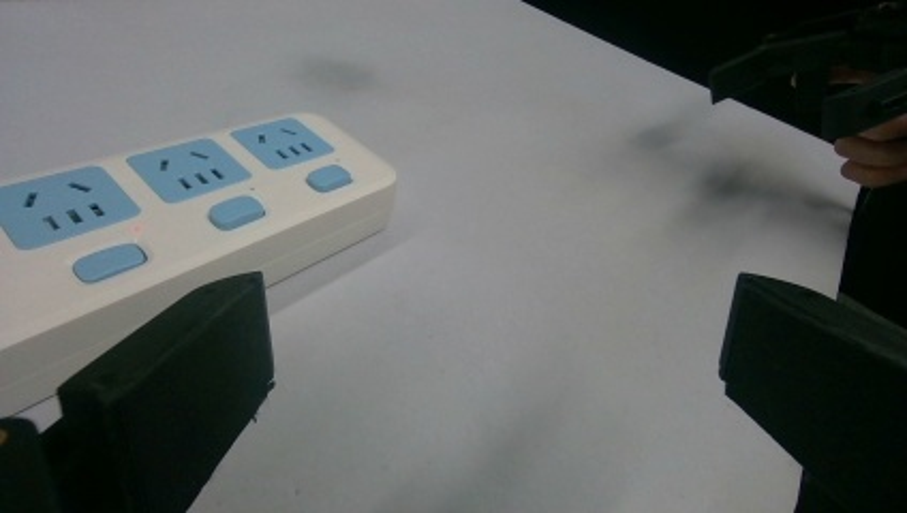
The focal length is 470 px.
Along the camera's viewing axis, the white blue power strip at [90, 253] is 14.3 cm out.
